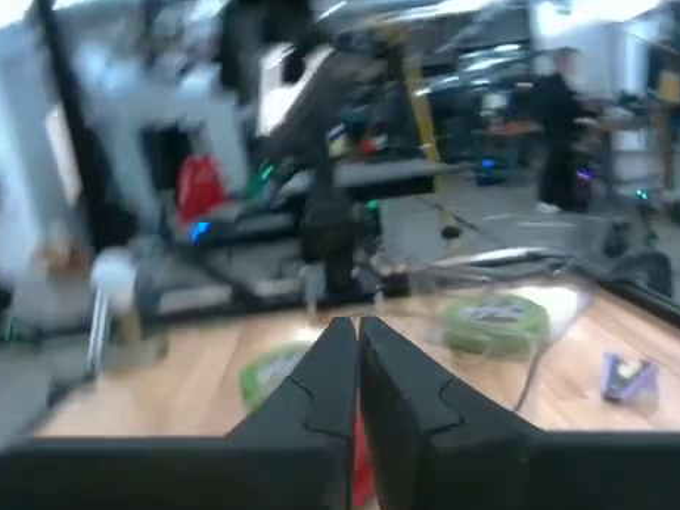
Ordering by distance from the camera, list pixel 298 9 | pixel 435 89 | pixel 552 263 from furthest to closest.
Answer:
pixel 435 89 > pixel 552 263 > pixel 298 9

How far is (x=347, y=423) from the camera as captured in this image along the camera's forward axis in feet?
0.201

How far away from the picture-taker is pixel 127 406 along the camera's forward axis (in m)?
0.541

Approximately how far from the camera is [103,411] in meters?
0.532

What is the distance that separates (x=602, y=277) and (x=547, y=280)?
0.287 ft

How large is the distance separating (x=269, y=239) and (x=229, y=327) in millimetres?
576

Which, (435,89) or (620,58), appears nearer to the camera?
(620,58)

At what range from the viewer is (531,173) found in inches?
207.38

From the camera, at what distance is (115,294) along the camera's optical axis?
64.0 centimetres

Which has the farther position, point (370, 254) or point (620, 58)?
point (620, 58)

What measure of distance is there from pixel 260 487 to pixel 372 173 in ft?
4.367

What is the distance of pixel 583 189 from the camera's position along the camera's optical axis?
15.632ft

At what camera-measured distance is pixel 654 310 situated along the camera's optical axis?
0.596 metres

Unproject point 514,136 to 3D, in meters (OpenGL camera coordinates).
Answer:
(1.862, 1.277, -5.250)

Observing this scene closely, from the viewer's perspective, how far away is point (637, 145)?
4.518 m

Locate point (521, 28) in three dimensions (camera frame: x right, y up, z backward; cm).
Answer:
(182.6, 228.9, -492.3)

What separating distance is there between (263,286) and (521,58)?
5004mm

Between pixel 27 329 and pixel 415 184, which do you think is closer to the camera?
pixel 27 329

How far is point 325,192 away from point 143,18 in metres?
0.434

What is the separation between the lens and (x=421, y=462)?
6.4 centimetres

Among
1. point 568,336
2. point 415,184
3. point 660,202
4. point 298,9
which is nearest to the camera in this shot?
point 298,9

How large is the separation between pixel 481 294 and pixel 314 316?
0.256 metres

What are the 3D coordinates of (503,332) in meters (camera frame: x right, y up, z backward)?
(0.182, -0.086, -0.544)
